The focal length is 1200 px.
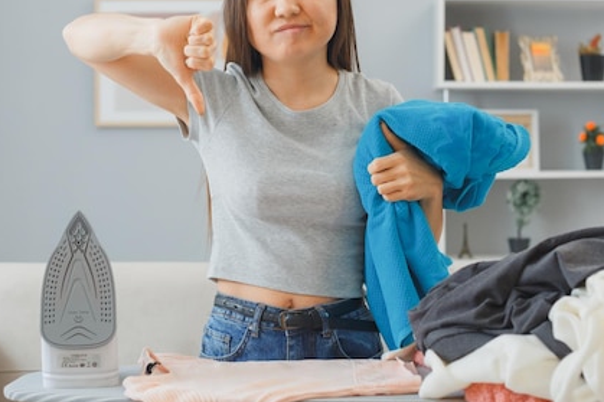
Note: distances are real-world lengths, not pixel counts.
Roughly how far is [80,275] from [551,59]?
3382mm

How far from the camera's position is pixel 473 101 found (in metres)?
4.87

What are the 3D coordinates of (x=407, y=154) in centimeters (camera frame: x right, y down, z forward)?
(16, -7, 180)

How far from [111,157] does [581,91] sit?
195 centimetres

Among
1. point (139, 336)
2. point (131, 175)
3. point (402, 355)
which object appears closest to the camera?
point (402, 355)

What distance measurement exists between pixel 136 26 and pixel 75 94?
3294mm

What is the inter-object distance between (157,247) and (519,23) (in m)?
1.74

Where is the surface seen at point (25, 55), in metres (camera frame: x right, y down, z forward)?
(-1.14, -0.60, 4.94)

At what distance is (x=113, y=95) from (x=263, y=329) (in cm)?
331

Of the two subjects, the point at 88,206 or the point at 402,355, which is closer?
the point at 402,355

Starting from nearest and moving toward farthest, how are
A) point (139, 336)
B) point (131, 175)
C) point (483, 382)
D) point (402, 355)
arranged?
point (483, 382) → point (402, 355) → point (139, 336) → point (131, 175)

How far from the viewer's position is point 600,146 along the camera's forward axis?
471cm

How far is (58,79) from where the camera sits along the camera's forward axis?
4.93m

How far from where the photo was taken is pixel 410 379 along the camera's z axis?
5.10 feet

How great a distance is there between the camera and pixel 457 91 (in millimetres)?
4863

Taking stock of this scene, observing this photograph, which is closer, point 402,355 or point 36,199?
point 402,355

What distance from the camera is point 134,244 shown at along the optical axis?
194 inches

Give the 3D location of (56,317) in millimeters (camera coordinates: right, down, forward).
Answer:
(-335, 160, 1653)

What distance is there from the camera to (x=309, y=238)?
5.74ft

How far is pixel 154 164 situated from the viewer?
4918 mm

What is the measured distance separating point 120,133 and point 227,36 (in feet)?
10.2

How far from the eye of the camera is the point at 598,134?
471cm

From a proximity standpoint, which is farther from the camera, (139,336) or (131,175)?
(131,175)
